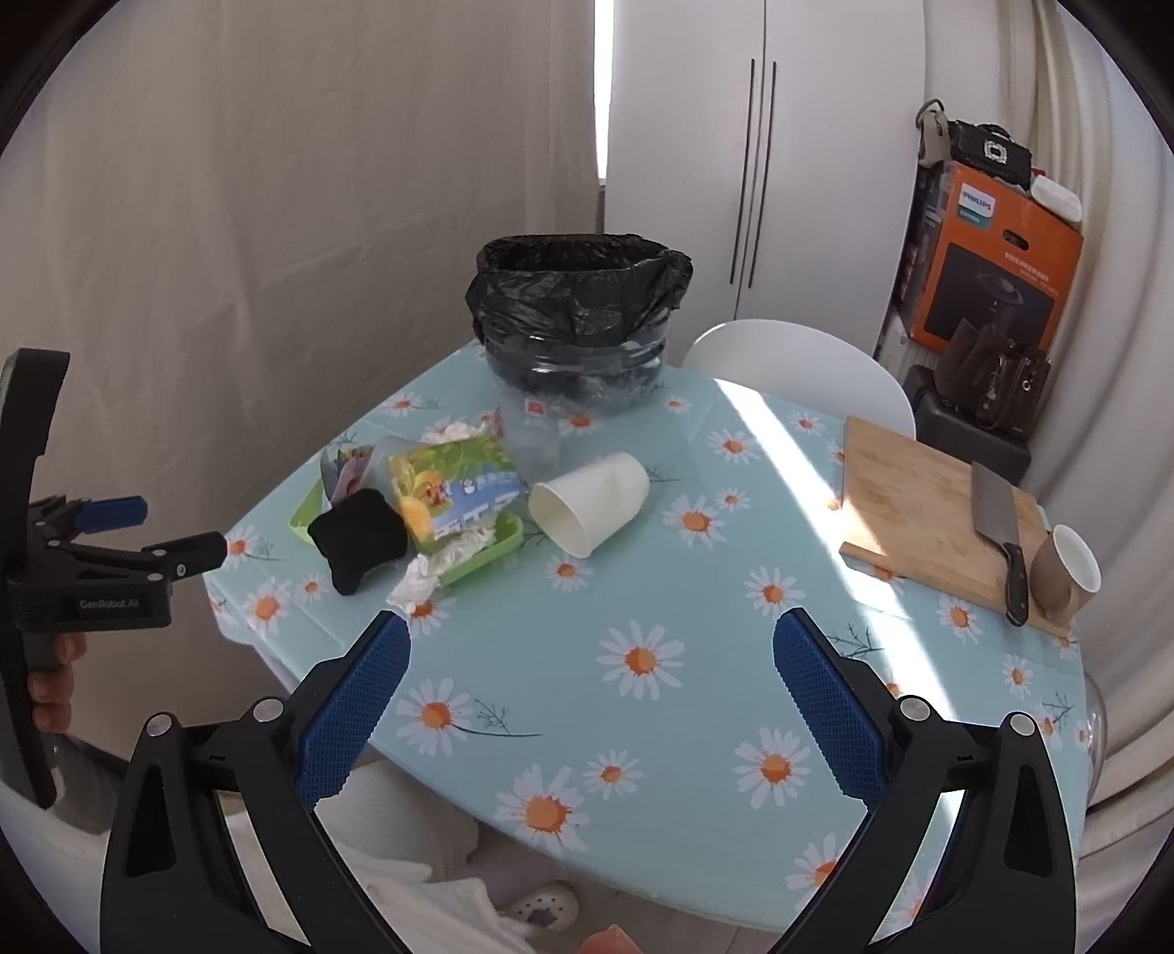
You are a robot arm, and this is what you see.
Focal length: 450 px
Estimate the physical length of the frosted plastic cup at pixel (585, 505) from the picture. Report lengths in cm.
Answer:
Around 10.3 cm
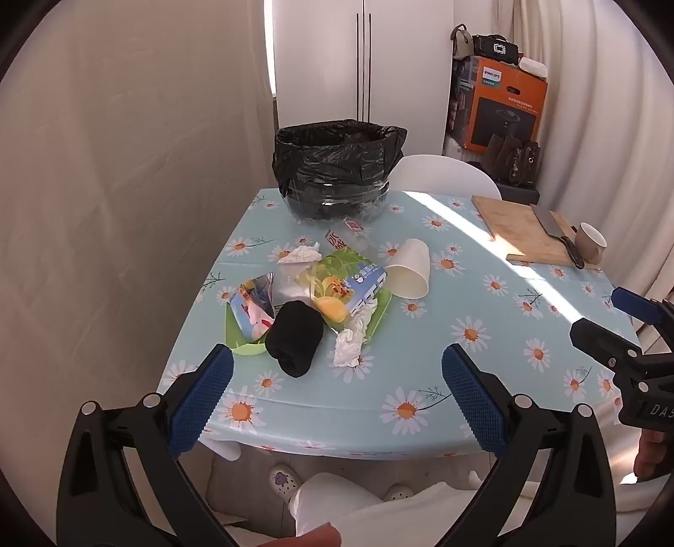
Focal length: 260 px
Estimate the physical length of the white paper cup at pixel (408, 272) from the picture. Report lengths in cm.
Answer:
Around 9.8 cm
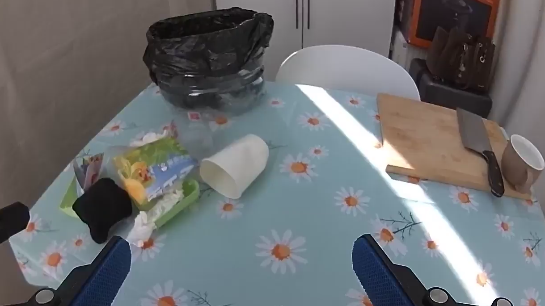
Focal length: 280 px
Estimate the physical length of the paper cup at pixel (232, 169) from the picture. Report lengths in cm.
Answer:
Around 10.4 cm
